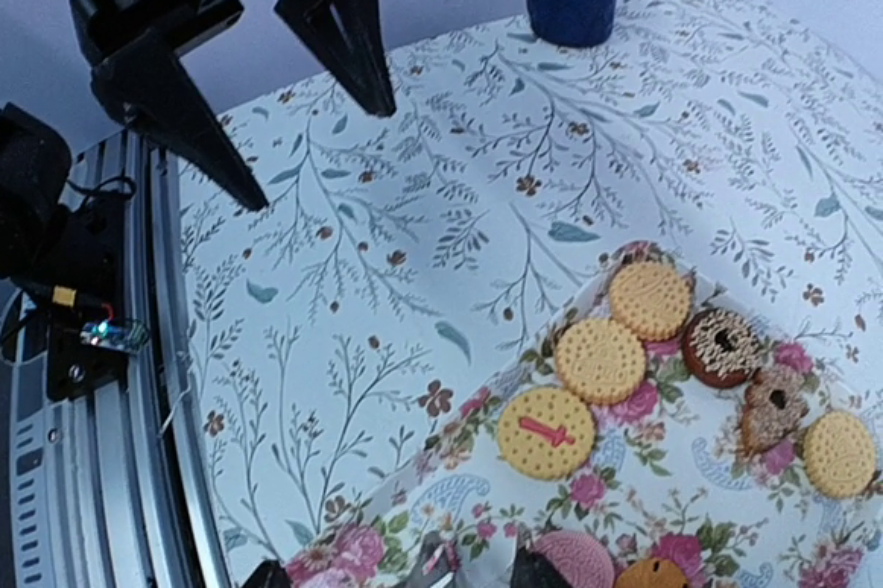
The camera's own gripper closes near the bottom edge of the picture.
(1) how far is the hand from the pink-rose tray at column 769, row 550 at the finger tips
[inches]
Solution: 8.4 inches.
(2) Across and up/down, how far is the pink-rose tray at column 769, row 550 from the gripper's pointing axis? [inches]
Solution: Right by 7.1 inches and down by 3.9 inches.
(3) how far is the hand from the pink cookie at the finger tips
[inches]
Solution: 6.0 inches.
